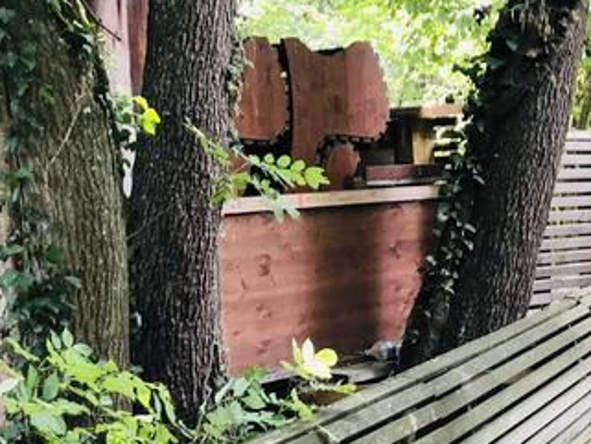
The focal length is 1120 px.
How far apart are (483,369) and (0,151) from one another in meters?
2.50

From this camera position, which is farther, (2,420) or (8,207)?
(2,420)

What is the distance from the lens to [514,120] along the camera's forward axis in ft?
21.3

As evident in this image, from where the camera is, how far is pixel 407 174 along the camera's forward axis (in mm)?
7946

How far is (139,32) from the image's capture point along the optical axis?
6106mm

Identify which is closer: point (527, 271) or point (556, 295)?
point (527, 271)

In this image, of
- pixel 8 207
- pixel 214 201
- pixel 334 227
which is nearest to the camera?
pixel 8 207

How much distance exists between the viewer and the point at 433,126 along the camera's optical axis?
27.8ft

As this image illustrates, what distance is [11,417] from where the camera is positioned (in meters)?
3.79

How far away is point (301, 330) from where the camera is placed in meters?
7.10

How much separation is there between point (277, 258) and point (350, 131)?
132 cm

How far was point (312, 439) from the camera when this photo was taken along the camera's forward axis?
3.82m

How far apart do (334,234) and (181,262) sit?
2657 mm

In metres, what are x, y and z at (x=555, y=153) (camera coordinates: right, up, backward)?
(1.57, 0.41, -6.63)

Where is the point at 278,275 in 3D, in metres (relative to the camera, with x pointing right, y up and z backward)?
(-0.09, -0.32, -6.89)

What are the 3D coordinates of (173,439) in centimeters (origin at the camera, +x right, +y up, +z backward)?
(-40, -73, -389)

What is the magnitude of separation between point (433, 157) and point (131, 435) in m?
5.34

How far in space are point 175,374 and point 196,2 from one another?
1542mm

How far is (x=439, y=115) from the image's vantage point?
8.21m

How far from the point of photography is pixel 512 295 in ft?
21.5

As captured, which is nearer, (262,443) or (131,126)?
(262,443)

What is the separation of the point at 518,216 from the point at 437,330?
84 centimetres

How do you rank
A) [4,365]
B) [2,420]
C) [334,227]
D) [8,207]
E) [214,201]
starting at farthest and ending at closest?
[334,227] > [2,420] > [214,201] > [8,207] > [4,365]
